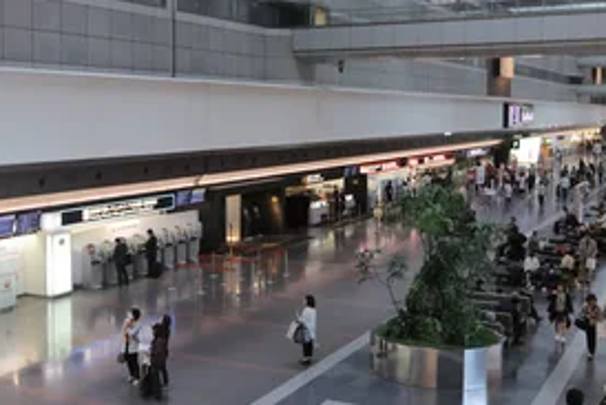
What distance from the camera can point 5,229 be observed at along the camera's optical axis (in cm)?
1715

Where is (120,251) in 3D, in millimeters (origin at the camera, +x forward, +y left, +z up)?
(21580, 4683, -1258)

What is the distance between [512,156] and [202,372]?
53319 millimetres

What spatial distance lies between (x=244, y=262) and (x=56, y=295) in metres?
7.02

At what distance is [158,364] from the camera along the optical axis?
41.5 ft

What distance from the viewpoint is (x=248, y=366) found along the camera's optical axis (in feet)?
48.5

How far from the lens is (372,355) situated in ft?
48.5

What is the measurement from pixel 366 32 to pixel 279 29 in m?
2.84

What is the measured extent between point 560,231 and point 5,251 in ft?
61.3

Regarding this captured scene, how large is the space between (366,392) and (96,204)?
8898 mm

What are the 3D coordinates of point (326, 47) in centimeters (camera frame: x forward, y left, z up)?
(2847, -72, 511)

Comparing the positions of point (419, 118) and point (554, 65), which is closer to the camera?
point (419, 118)

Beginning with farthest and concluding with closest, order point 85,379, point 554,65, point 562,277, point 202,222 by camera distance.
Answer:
1. point 554,65
2. point 202,222
3. point 562,277
4. point 85,379

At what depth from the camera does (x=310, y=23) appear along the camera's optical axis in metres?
29.7

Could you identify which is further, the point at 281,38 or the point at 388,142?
the point at 388,142

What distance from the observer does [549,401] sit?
13.6m

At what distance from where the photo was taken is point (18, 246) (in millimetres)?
19354

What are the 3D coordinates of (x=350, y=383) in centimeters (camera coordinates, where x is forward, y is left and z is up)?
(1404, -72, -289)

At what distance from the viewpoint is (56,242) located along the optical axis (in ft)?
64.4

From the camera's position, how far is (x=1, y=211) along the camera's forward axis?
1678 centimetres

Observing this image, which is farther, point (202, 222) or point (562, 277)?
point (202, 222)

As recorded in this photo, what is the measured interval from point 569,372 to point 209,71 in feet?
44.1

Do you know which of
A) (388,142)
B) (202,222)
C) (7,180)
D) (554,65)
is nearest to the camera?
(7,180)
